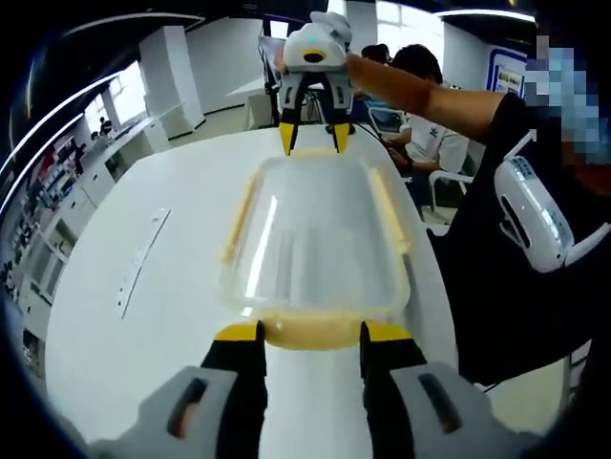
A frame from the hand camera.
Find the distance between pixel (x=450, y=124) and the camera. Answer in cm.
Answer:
30.4 centimetres
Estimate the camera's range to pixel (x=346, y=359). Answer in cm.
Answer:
20.7 centimetres
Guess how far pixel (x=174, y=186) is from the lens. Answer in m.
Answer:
0.491 metres
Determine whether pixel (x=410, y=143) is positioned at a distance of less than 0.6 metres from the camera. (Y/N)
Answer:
N
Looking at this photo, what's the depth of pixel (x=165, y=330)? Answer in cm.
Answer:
22.8 centimetres
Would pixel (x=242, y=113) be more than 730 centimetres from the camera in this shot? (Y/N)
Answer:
N
